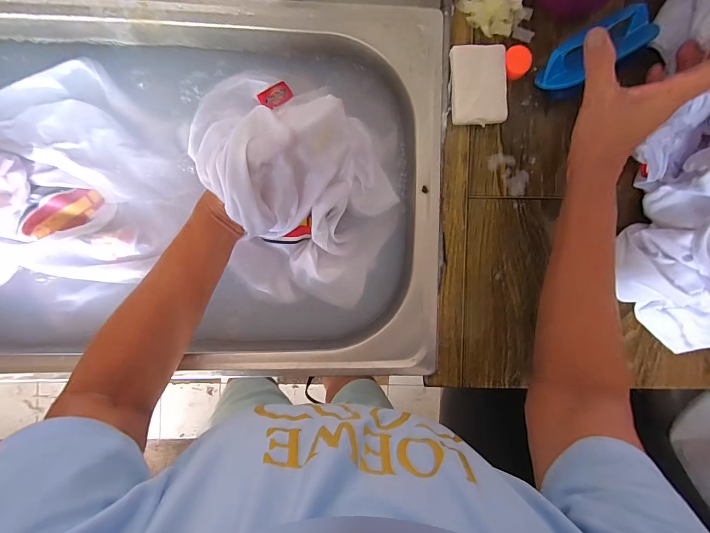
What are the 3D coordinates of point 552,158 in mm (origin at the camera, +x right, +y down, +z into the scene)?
(223, -122, 388)

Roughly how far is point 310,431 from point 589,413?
246 millimetres

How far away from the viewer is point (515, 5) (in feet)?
1.188

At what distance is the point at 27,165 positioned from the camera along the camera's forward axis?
370mm

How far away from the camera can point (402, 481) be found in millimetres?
215

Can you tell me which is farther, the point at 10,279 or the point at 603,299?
the point at 10,279

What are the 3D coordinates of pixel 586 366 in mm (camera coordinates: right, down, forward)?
(213, 92, 317)

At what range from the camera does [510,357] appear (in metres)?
0.403

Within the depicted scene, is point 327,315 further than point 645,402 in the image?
No

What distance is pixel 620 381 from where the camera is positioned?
314 mm

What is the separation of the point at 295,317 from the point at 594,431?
1.034ft

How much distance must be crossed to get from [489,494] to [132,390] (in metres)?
0.296

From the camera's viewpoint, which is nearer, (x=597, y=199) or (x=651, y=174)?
(x=597, y=199)

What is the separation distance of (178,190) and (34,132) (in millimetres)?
165

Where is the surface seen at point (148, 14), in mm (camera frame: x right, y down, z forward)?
(-216, -263, 347)

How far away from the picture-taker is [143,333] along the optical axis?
0.990 ft

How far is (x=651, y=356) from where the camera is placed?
42.0 cm

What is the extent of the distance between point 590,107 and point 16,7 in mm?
566

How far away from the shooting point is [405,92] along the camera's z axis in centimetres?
37.9

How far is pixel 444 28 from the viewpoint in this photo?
0.370 meters

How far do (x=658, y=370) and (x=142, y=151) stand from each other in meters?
0.673

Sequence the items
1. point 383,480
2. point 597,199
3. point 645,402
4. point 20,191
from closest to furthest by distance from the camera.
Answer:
point 383,480
point 597,199
point 20,191
point 645,402

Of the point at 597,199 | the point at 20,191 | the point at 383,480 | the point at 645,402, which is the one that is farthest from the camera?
the point at 645,402
